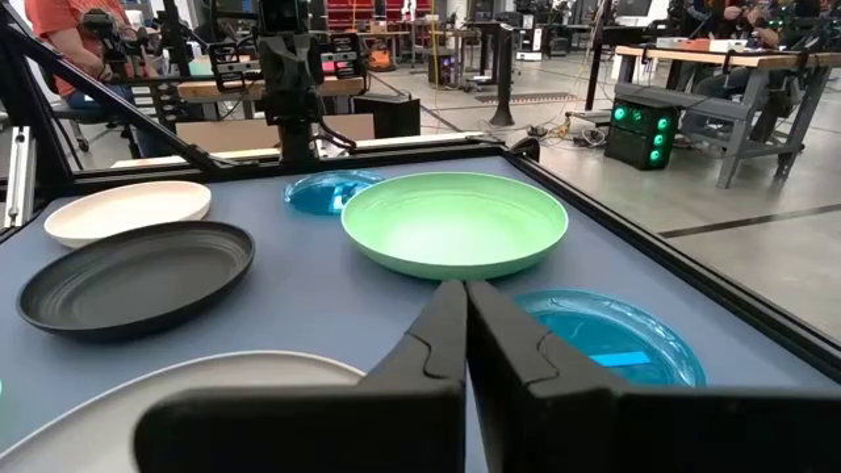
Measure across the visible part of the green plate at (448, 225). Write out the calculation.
True size: about 25.0 cm
Edge pixels: (344, 225), (567, 225)
Apparent size = 567 - 344 = 223 px
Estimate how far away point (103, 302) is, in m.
0.410
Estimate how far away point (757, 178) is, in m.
3.268
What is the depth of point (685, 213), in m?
2.726
